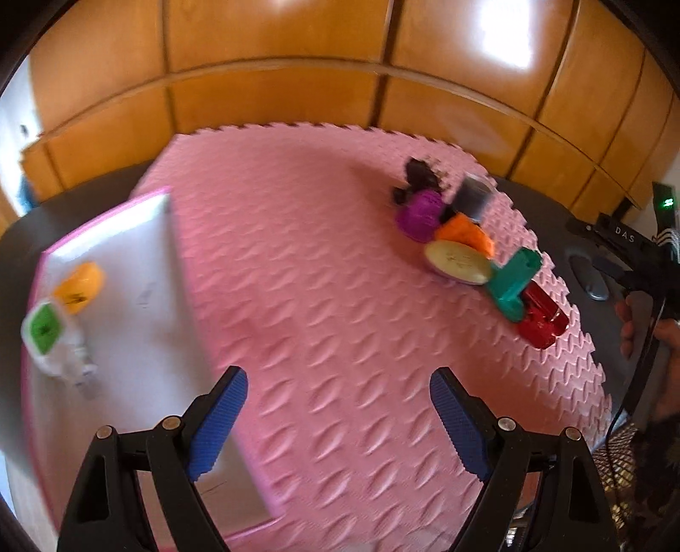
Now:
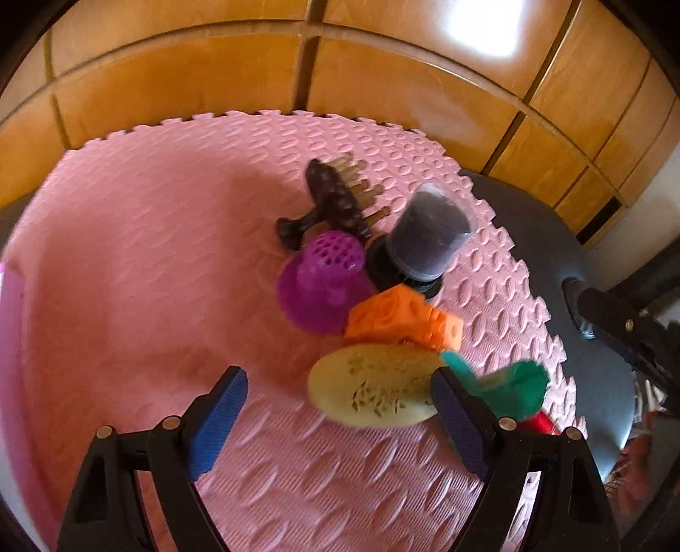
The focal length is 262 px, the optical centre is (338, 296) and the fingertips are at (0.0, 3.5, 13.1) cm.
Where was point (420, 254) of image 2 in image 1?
[469, 207]
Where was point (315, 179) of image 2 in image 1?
[413, 167]
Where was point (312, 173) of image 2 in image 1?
[410, 164]
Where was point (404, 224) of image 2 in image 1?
[459, 194]
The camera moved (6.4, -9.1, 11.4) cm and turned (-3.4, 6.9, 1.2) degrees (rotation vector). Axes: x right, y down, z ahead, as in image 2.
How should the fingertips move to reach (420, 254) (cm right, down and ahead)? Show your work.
In image 1: (469, 207)
Lens distortion: too large to triangulate
Depth by eye ≈ 14.0 cm
Right of the camera ≈ 4.6 cm
Down from the camera ≈ -2.3 cm
Offset = (right, down, depth) - fingertips = (4.6, -2.3, 14.0) - (0.0, 3.5, 13.1) = (4.6, -5.8, 0.9) cm
If I closed now, would that point be between the fingertips? no
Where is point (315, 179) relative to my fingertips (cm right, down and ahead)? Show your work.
In image 1: (413, 167)
Lens distortion: too large to triangulate
Depth by eye ≈ 13.6 cm
Right of the camera ≈ -1.2 cm
Down from the camera ≈ -6.6 cm
Offset = (right, down, depth) - fingertips = (-1.2, -6.6, 13.6) - (0.0, 3.5, 13.1) = (-1.2, -10.1, 0.5) cm
If I closed now, would that point be between the fingertips? no
